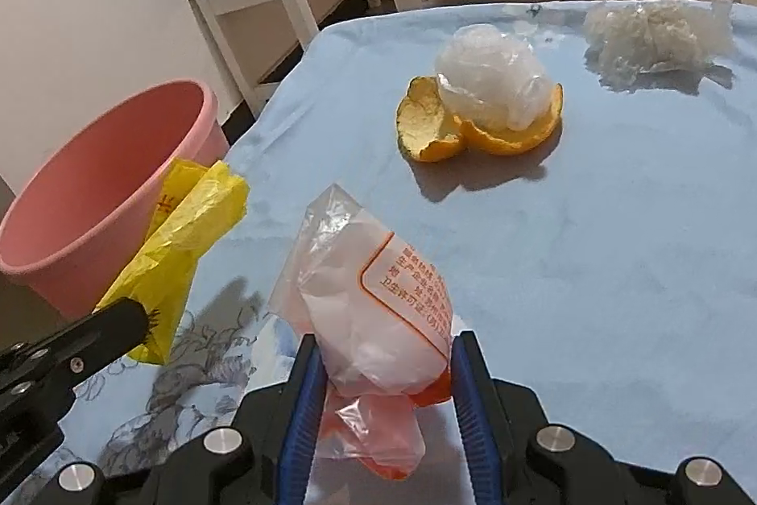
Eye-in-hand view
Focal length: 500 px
How wide is the plastic bag at pixel (495, 82) where the fingers would close on it?
A) 0.064 metres
B) 0.127 metres
=> A)
which one is more distant the pink bin or the plastic bag at pixel (495, 82)
A) the plastic bag
B) the pink bin
=> B)
depth from camera for the yellow wrapper at pixel (204, 202)
A) 0.196 metres
B) 0.314 metres
=> A)
What's the 3D distance the yellow wrapper at pixel (204, 202) to the pink bin at pixel (83, 213)?
A) 1.815 metres
B) 0.558 metres
C) 0.309 metres
D) 1.006 metres
=> C)
